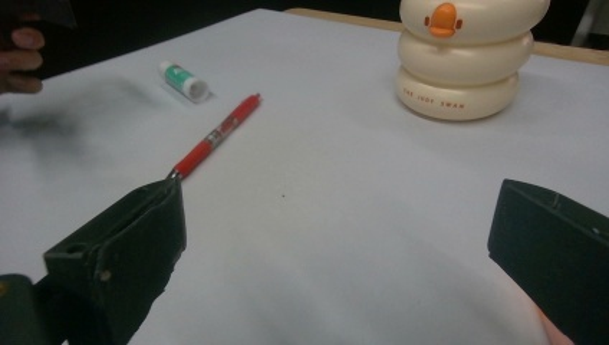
<question>Length of the straight line joining point x=197, y=295 and point x=184, y=74? (in centimeters) A rough figure will do.</question>
<answer>27 centimeters</answer>
<question>Find the depth of point x=191, y=291. (in centimeters) A rough figure will do.</question>
<answer>17 centimeters</answer>
<question>Tell me the distance between point x=191, y=291 and point x=142, y=86. (in centimeters) A rough figure will do.</question>
<answer>33 centimeters</answer>
<question>how far apart point x=239, y=98 and point x=168, y=38
(in centimeters) A rough figure will do.</question>
<answer>38 centimeters</answer>
